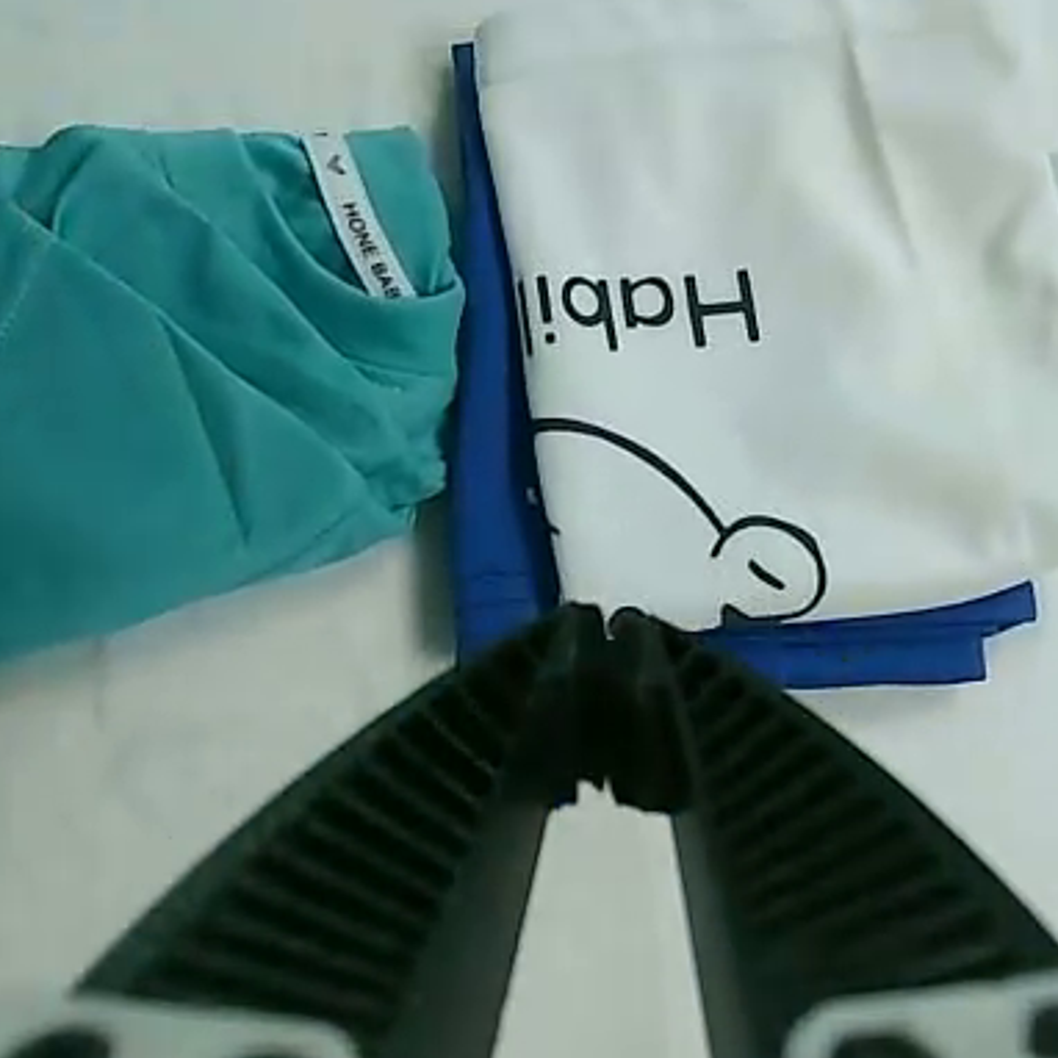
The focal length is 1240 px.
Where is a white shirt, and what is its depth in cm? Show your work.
Position in the image: (799, 350)
Edge pixels: (525, 339), (1052, 234)
Size in the image = sqrt((1052 - 525)**2 + (339 - 234)**2) = 537 px
Real size ~ 13.1 cm
Depth = focal length * real size / size in the image = 1240 * 13.1 / 537 = 30.2 cm
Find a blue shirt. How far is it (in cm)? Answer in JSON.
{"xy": [499, 516], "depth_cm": 29.2}
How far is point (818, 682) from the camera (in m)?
0.302
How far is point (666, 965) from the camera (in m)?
0.296
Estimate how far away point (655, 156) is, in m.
0.307
